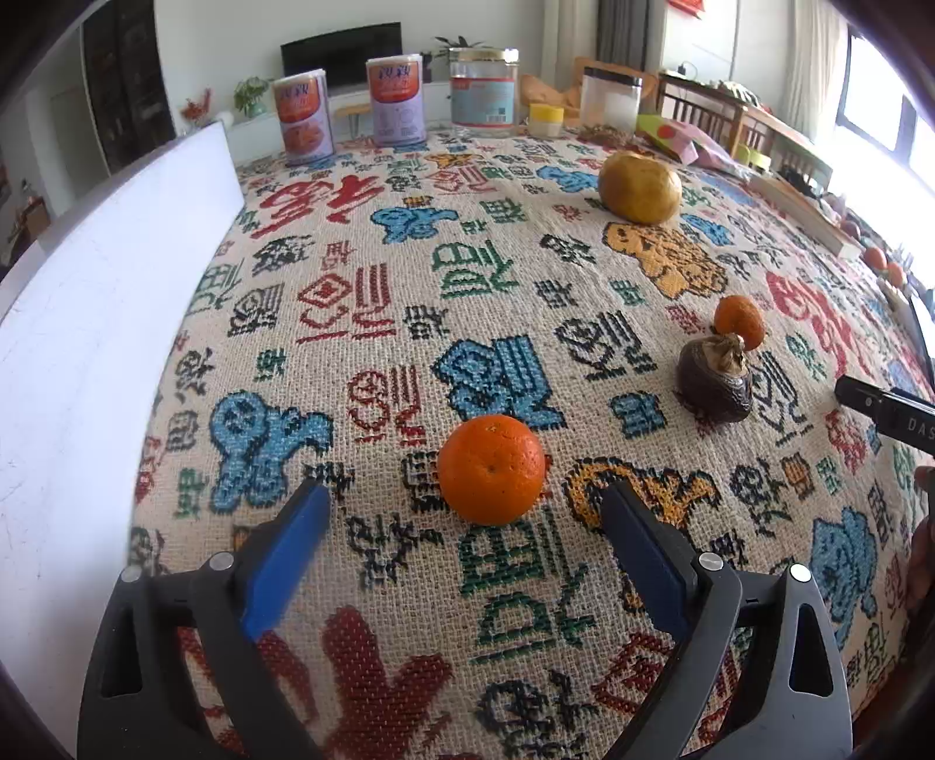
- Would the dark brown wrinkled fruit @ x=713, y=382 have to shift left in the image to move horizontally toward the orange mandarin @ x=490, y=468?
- Yes
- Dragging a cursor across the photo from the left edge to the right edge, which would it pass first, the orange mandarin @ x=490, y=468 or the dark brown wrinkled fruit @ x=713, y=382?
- The orange mandarin
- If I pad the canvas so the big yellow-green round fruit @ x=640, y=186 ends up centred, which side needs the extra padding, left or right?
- Right
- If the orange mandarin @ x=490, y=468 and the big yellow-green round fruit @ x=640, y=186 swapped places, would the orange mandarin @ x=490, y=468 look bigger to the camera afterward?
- No
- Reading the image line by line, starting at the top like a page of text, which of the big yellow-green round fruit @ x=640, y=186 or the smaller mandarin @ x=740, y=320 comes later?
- The smaller mandarin
